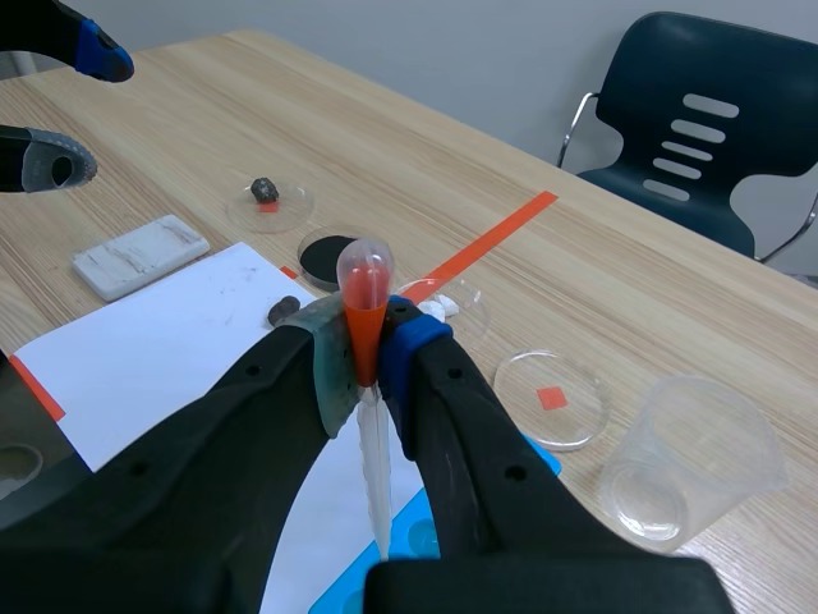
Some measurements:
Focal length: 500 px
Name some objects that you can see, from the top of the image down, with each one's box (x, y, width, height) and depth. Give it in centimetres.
- dark blue chair: [557, 13, 261, 244], 107.0 cm
- clear petri dish: [226, 178, 88, 56], 55.2 cm
- dark stone: [251, 178, 29, 25], 53.5 cm
- clear petri dish: [298, 225, 82, 67], 49.5 cm
- white paper sheet: [17, 244, 405, 370], 38.0 cm
- clear petri dish: [395, 278, 96, 72], 45.6 cm
- white pebble: [436, 294, 24, 23], 45.4 cm
- dark stone: [267, 295, 33, 32], 42.3 cm
- white pebble: [417, 301, 29, 21], 44.0 cm
- clear petri dish: [493, 349, 117, 103], 40.4 cm
- clear plastic cup: [601, 376, 186, 175], 31.8 cm
- blue plastic tray: [309, 437, 252, 177], 29.9 cm

